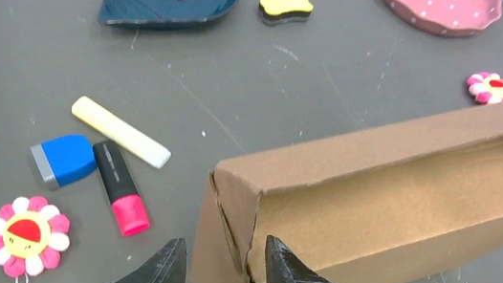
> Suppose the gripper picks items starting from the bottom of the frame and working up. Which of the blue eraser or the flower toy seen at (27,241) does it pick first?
the flower toy
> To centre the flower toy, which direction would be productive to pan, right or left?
left
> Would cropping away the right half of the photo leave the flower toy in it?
yes
